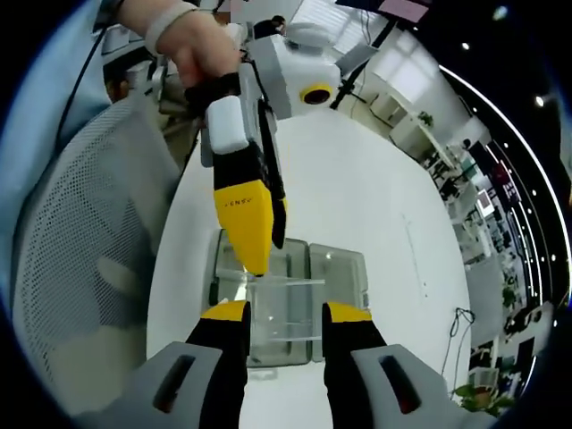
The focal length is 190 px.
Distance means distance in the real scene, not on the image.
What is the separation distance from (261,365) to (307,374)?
0.096 metres

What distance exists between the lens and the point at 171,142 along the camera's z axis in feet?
3.795

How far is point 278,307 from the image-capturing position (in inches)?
9.33

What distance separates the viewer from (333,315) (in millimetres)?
90

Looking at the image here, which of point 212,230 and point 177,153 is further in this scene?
point 177,153

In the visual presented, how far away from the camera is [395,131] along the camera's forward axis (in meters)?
3.108

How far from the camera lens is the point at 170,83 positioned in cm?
70.0

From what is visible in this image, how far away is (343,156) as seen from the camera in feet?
1.628

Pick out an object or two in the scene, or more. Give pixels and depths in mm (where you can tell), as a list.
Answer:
- box (336,264): 279 mm
- divider (287,307): 241 mm
- mesh chair (80,267)

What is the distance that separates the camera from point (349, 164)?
1.597 feet

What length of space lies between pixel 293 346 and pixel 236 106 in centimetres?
26.0

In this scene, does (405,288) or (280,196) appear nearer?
(280,196)

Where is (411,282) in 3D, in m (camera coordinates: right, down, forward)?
(0.311, 0.160, 0.377)

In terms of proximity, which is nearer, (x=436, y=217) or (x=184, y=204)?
(x=184, y=204)

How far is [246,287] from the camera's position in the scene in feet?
0.767

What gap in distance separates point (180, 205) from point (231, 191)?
8.34 inches

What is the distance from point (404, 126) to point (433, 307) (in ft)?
12.324

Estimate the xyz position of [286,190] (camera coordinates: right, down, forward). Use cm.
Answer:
(0.0, -5.1, 34.4)
